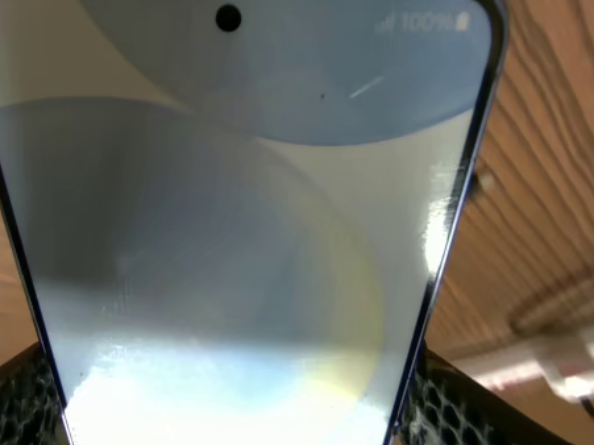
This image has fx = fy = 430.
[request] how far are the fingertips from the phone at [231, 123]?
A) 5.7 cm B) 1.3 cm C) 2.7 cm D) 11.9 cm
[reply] A
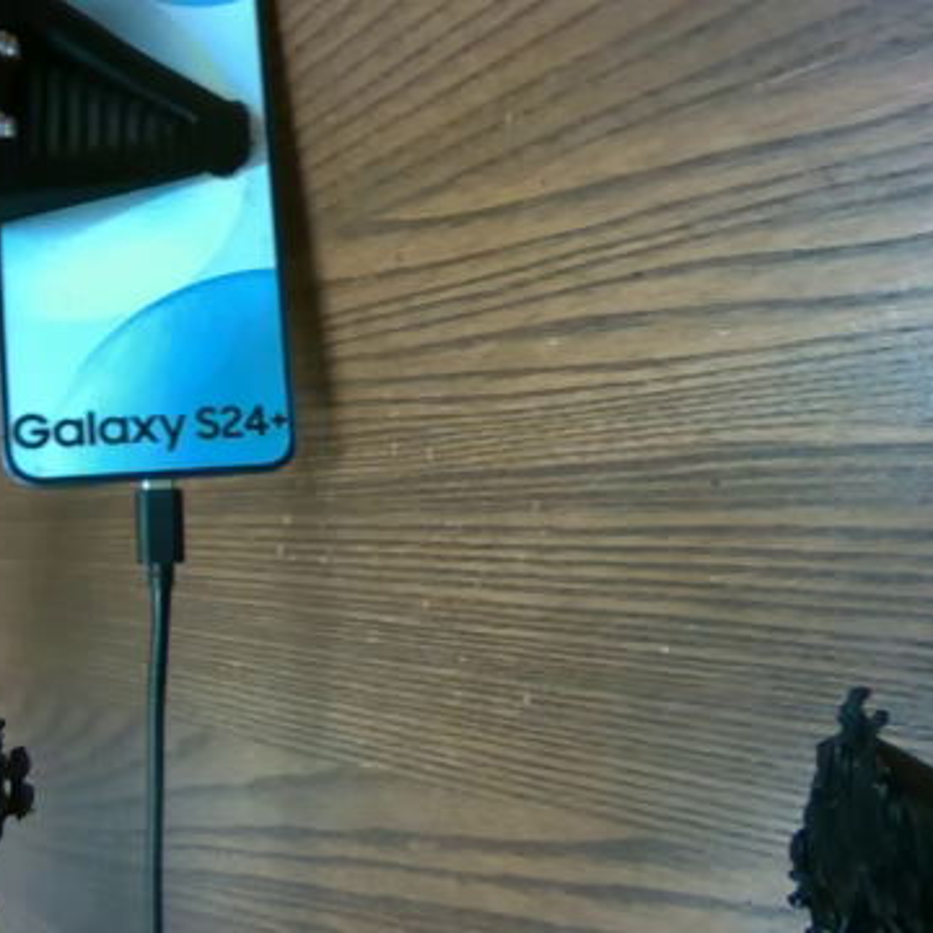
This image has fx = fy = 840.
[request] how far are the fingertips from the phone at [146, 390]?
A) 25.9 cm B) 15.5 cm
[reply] B
